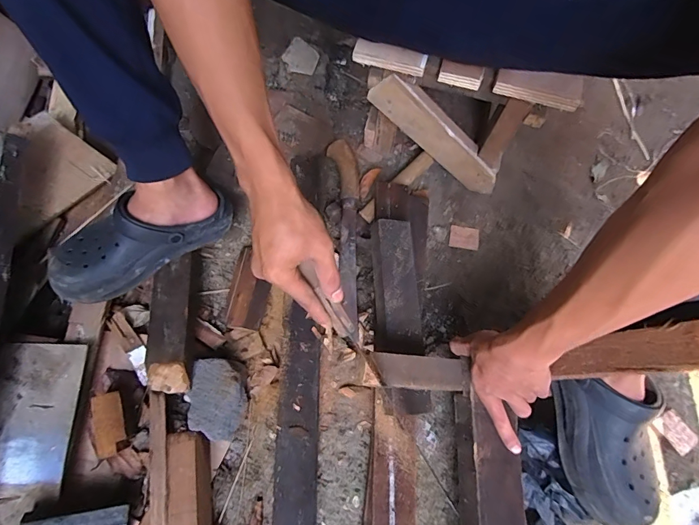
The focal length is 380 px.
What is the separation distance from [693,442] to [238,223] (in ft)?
2.69

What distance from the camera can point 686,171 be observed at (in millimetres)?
221

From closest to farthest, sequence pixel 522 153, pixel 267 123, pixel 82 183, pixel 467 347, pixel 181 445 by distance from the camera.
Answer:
pixel 267 123 < pixel 467 347 < pixel 181 445 < pixel 82 183 < pixel 522 153

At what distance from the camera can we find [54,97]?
0.76m

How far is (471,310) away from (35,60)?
0.98 metres

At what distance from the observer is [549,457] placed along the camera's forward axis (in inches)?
19.97

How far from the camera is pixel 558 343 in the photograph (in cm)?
32.4

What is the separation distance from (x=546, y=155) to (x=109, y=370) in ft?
2.95

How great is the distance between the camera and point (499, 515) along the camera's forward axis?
42.9 centimetres

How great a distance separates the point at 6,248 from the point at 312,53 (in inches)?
26.58

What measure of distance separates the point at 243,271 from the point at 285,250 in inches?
12.97

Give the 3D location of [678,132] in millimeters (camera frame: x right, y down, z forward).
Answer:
(712, -282, 826)

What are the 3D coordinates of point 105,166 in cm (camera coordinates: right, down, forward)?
(-43.0, -16.9, 67.3)

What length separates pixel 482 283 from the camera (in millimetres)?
713

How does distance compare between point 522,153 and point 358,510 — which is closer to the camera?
point 358,510

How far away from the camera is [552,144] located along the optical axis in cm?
81.1

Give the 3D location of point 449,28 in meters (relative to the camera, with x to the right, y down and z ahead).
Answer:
(0.109, -0.256, 0.417)

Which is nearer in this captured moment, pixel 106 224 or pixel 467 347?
pixel 467 347

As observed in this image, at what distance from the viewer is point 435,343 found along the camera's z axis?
2.196 ft

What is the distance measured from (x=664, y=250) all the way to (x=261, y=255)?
0.980ft

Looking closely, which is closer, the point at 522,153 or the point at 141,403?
the point at 141,403

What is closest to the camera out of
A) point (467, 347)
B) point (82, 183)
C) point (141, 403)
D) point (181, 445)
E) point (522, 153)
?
point (467, 347)

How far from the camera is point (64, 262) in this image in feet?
1.75
